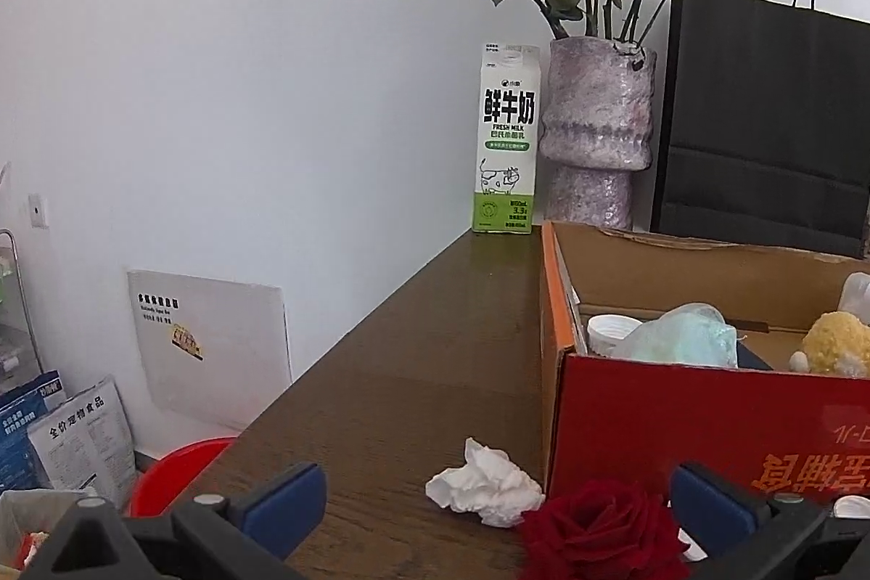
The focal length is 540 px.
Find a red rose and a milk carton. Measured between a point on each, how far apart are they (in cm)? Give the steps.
Red rose: at (602, 546), depth: about 15.8 cm
Milk carton: at (509, 80), depth: about 58.3 cm
Gap in the image plane: about 35.8 cm
Depth gap = 58.3 - 15.8 = 42.5 cm
Total distance = sqrt(gap in the image plane^2 + depth gap^2) = sqrt(35.8^2 + 42.5^2) = 55.6 cm
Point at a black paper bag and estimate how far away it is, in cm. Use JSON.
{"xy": [771, 91], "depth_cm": 51.1}
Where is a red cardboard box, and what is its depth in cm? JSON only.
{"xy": [776, 431], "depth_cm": 19.0}
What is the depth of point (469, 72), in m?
0.677
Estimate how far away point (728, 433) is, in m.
0.191
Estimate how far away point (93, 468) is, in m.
1.007
